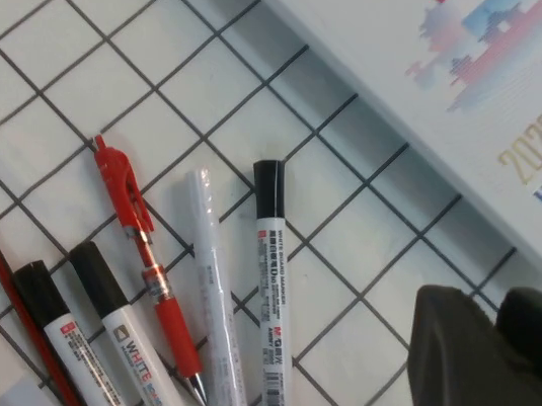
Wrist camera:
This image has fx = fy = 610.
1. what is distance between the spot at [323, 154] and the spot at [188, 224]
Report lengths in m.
Around 0.082 m.
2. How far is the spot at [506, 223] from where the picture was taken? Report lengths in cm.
30.6 cm or so.
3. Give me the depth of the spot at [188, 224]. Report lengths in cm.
Around 32.2 cm.
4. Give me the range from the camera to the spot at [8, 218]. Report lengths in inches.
The depth is 12.3 in.
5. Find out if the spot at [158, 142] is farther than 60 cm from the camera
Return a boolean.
False
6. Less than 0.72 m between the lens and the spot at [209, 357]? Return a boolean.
True
